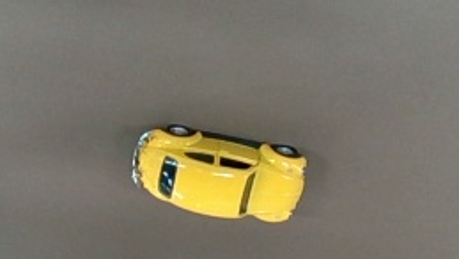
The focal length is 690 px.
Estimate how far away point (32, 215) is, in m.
0.466
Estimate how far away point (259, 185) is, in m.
0.424
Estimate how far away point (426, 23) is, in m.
0.418
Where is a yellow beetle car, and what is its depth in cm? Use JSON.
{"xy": [215, 174], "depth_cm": 41.3}
